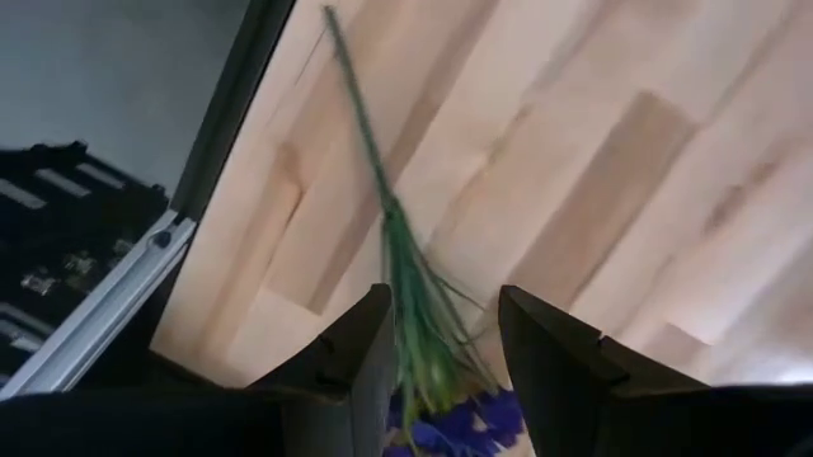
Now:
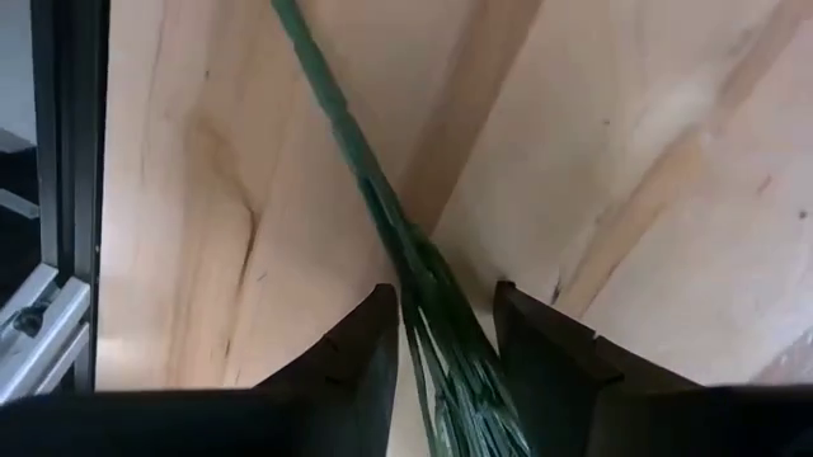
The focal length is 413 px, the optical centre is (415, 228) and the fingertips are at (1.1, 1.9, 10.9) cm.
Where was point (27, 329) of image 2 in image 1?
[159, 243]
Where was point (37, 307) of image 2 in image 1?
[165, 232]
